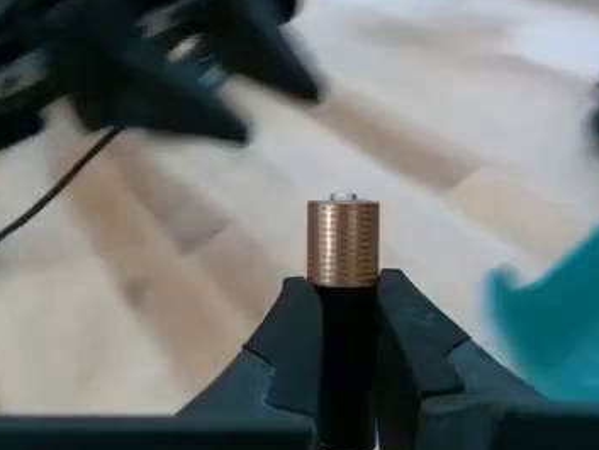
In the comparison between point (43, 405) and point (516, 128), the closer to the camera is point (43, 405).
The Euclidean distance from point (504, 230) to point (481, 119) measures 0.092 meters.
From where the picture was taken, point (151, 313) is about 0.317 meters away.
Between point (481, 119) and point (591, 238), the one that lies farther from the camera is point (481, 119).
